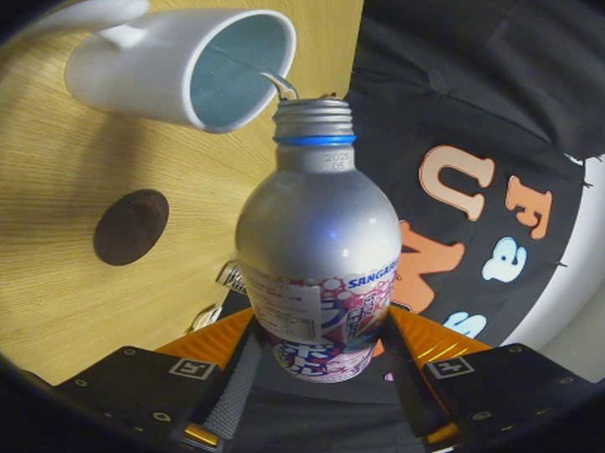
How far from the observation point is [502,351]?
69 millimetres

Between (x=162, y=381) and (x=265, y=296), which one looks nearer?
(x=162, y=381)

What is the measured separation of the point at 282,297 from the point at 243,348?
3.7 cm

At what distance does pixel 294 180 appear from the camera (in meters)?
0.09

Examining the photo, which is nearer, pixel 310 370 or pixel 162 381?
pixel 162 381

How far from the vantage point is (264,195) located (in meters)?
0.10

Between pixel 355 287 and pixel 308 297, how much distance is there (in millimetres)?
17

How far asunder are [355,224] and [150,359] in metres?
0.10

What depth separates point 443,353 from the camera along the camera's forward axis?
87 mm

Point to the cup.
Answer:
(183, 68)

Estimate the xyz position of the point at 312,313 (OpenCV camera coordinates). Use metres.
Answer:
(0.004, 0.039, 0.100)

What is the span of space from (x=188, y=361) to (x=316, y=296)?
0.06 m

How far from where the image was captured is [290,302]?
0.10m

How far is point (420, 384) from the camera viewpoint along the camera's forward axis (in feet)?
0.24

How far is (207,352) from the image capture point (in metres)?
0.10

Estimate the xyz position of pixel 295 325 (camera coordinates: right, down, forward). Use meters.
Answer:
(-0.003, 0.048, 0.107)

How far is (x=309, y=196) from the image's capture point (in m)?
0.09
